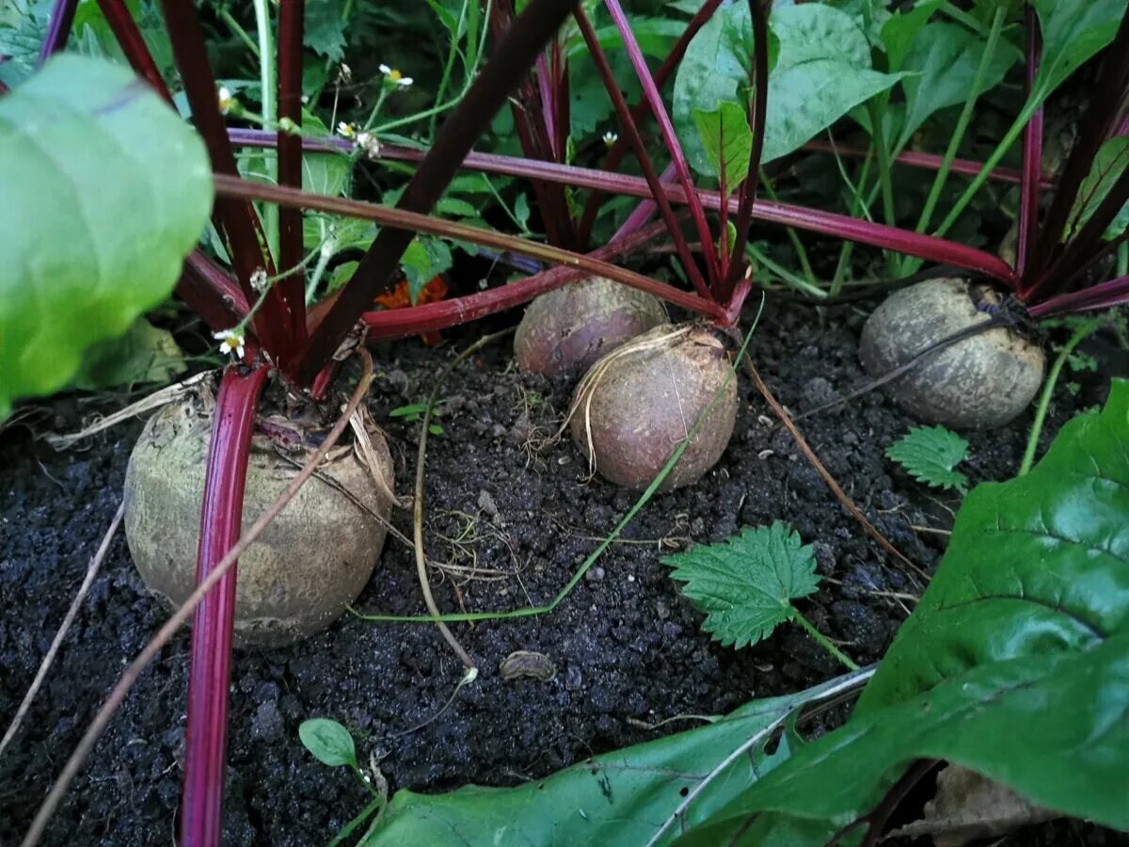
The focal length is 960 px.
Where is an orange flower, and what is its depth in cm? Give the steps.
Location: (406, 301)
Endpoints: (385, 292), (441, 335)
Size in the image = sqrt((441 - 385)^2 + (335 - 292)^2) = 71 px
Real size: about 3.6 cm
Depth = focal length * real size / size in the image = 960 * 3.6 / 71 = 48.7 cm
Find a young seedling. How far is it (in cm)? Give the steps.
Location: (751, 586)
Endpoints: (662, 559), (857, 665)
Size in the image = sqrt((857 - 662)^2 + (665 - 559)^2) = 222 px
Real size: about 8.1 cm
Depth = focal length * real size / size in the image = 960 * 8.1 / 222 = 35.0 cm
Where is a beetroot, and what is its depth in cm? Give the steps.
Location: (283, 552)
Endpoints: (125, 478), (372, 566)
Size in the image = sqrt((372 - 125)^2 + (566 - 478)^2) = 262 px
Real size: about 9.3 cm
Depth = focal length * real size / size in the image = 960 * 9.3 / 262 = 34.1 cm
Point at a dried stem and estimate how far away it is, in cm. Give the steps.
Location: (823, 471)
Endpoints: (741, 360), (925, 580)
Size in the image = sqrt((925 - 741)^2 + (580 - 360)^2) = 287 px
Real size: about 11.8 cm
Depth = focal length * real size / size in the image = 960 * 11.8 / 287 = 39.5 cm
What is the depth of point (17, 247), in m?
0.199
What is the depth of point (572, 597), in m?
0.370
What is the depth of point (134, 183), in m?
0.199
